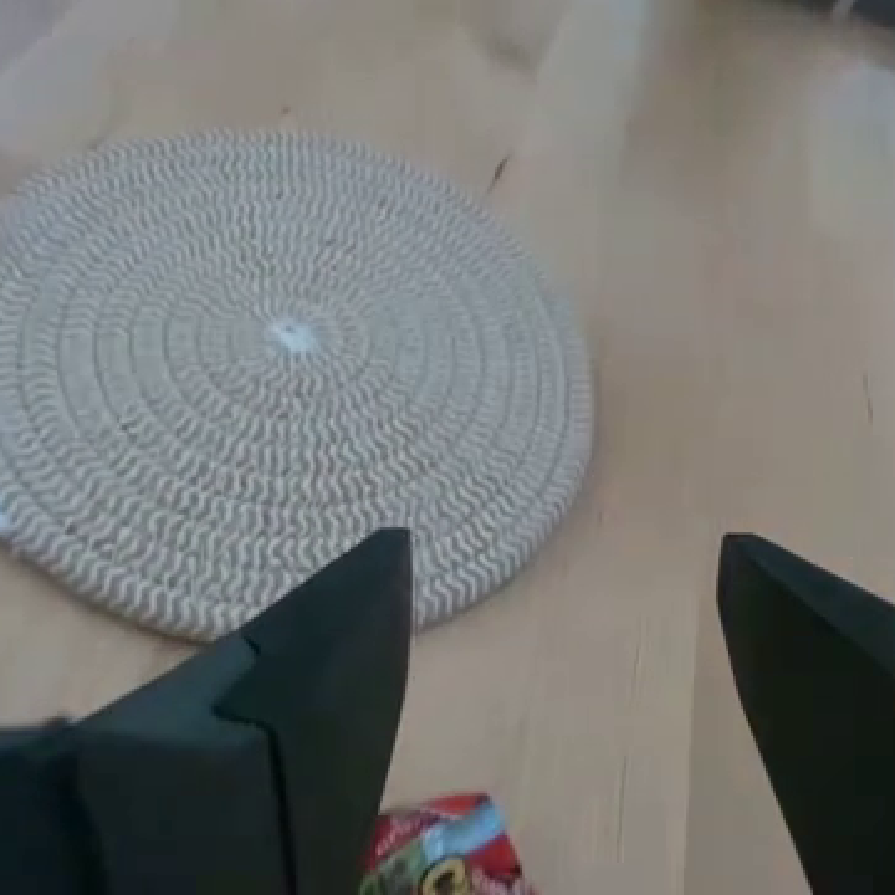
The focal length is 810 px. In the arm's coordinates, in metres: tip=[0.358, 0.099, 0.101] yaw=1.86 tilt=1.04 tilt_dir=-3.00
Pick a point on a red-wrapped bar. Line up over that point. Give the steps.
Red-wrapped bar: pixel (438, 849)
Spot straight below the gripper: (428, 797)
Offset right in the picture ≈ 0.000 m
Offset up in the picture ≈ -0.015 m
Picture right, in the arm's axes = (cos(yaw), sin(yaw)) = (cos(1.86), sin(1.86)) = (-0.285, 0.958)
Picture up, in the arm's axes = (-sin(yaw), cos(yaw)) = (-0.958, -0.285)
Move = offset right * picture right + offset up * picture up = 0.000 * (-0.285, 0.958) + (-0.015) * (-0.958, -0.285) = (0.014, 0.004) m
Goal = tip + move = (0.358, 0.099) + (0.014, 0.004) = (0.372, 0.103) m
Length of the move = sqrt(0.014^2 + 0.004^2) = 0.015 m
Lined up already (within 0.02 m)? 0.015 < 0.02, so yes
